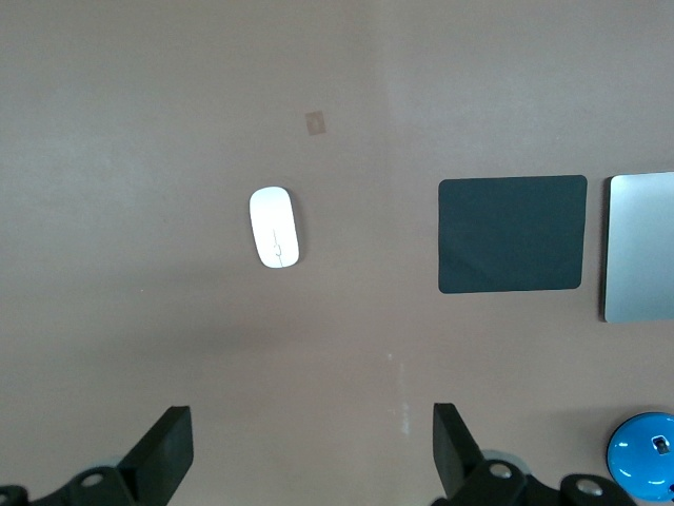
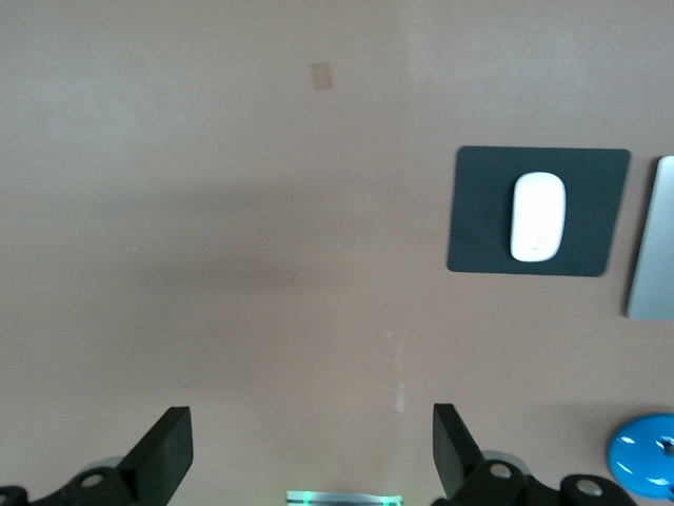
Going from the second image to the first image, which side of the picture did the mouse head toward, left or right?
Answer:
Left.
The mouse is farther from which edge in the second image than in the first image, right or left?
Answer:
Left.
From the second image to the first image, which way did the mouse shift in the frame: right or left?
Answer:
Left.
